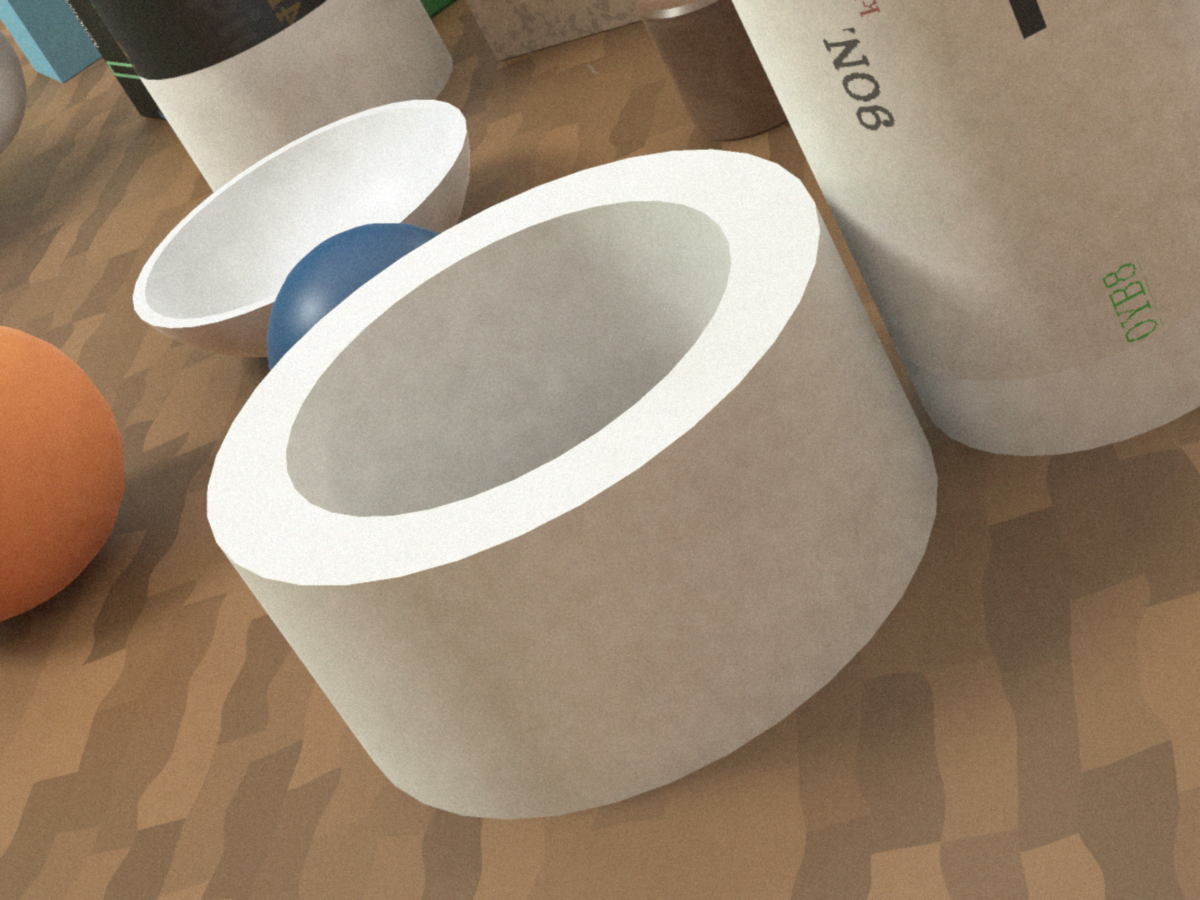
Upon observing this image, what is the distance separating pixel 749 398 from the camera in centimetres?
28.4

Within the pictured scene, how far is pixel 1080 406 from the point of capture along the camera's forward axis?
1.027 feet

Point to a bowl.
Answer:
(298, 215)

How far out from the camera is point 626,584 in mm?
284

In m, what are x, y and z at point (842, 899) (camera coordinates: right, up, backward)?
(0.031, -0.057, -0.268)

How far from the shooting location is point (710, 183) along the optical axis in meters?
0.33

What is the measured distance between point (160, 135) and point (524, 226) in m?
0.33

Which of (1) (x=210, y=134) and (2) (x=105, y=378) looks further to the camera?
(1) (x=210, y=134)

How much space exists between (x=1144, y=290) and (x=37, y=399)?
0.22 metres

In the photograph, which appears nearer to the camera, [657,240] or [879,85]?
[879,85]

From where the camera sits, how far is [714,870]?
0.28 meters

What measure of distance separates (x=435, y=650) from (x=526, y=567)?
21 mm

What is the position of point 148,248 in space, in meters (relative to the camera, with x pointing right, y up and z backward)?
(-0.123, 0.055, -0.574)

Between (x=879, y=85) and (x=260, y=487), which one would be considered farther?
(x=260, y=487)

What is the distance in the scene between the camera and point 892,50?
0.28 meters

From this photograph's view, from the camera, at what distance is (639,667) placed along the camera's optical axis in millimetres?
290

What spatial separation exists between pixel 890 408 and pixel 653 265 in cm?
5.5

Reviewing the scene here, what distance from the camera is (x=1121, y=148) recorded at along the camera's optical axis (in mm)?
292
